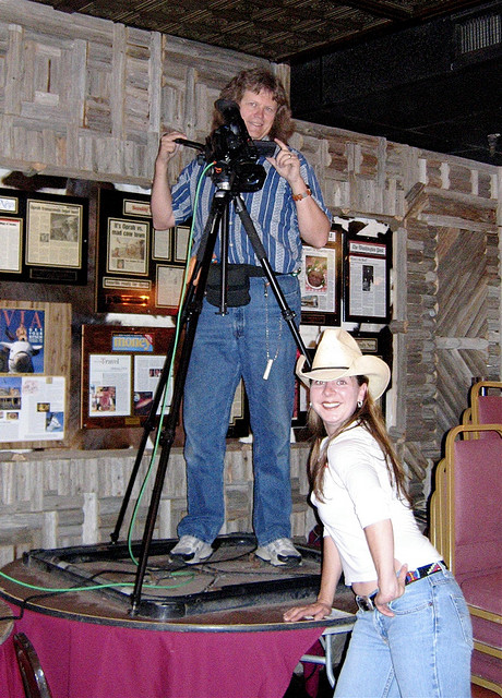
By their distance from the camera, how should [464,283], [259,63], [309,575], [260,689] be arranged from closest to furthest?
[260,689] → [309,575] → [259,63] → [464,283]

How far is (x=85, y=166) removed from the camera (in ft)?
11.7

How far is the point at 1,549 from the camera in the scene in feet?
10.8

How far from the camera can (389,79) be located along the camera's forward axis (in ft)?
13.1

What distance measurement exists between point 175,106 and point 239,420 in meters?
1.54

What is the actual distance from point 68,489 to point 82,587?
98 centimetres

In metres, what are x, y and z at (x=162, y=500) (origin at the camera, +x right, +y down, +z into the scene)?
(-0.41, 0.69, 3.71)

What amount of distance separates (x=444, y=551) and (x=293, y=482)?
1393 mm

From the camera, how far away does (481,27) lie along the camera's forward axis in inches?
144

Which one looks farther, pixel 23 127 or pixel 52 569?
pixel 23 127

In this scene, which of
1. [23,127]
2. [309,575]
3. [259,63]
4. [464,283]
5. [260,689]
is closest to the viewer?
[260,689]

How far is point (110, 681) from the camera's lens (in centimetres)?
220

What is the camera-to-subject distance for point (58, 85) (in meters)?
3.53

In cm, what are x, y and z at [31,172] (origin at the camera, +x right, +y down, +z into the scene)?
(-93, -75, 342)

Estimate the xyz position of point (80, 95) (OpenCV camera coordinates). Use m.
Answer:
(-0.75, -1.12, 3.57)

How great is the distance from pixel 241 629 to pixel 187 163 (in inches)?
93.3

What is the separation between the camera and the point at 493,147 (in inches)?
200

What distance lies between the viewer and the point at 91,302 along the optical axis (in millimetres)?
3578

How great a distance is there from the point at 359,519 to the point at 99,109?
7.98 ft

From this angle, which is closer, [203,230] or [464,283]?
[203,230]

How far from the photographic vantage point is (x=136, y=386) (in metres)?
3.68

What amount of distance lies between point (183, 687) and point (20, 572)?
90cm
